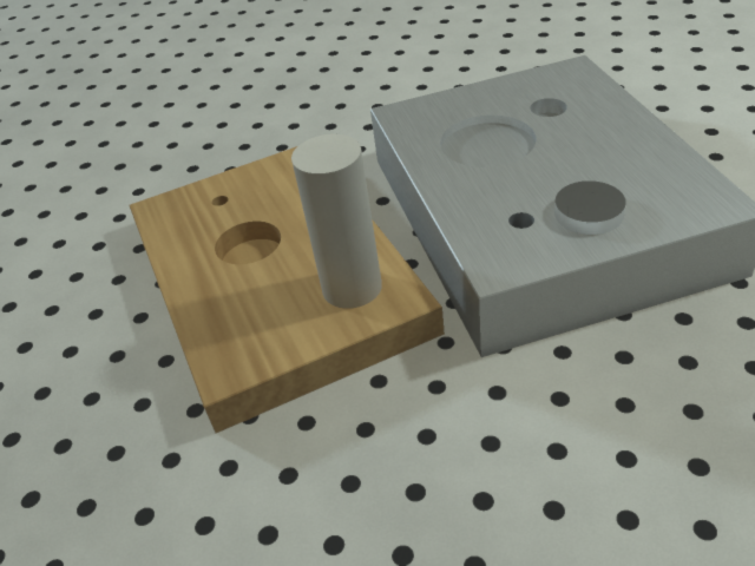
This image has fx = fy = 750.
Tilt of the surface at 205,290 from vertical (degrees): 90 deg
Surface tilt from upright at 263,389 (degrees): 1 deg
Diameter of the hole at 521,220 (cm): 1.0 centimetres
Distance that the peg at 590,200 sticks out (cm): 0.6 centimetres
